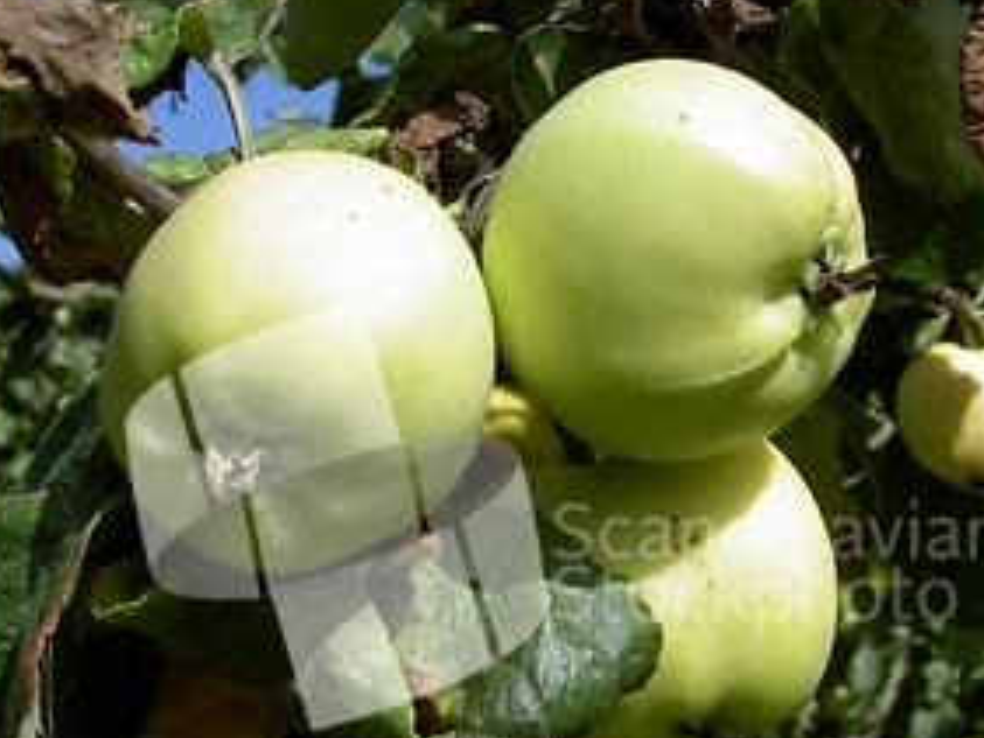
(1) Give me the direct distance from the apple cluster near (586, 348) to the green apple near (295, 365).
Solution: Close to 6.0 centimeters.
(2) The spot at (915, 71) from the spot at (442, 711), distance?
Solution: Just about 20.3 centimeters.
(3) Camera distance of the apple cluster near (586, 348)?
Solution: The camera is 51.2 centimeters from the apple cluster near (586, 348).
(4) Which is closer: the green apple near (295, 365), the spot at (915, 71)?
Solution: That would be the green apple near (295, 365).
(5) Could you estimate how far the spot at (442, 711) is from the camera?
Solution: Close to 50.2 centimeters.
